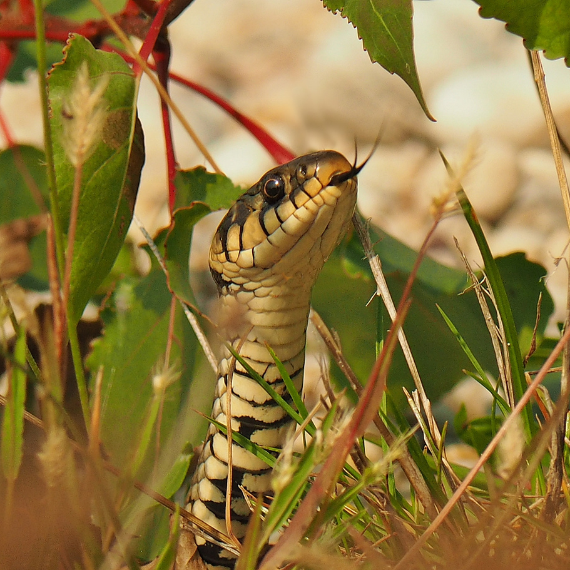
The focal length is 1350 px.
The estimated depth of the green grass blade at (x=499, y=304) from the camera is 25.5 cm.
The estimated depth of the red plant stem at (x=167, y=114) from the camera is 28.3 cm.
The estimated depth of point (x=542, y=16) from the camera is 26.2 cm.
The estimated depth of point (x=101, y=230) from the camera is 25.7 cm.
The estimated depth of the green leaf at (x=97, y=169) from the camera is 25.8 cm.
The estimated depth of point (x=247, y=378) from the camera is 29.3 cm.
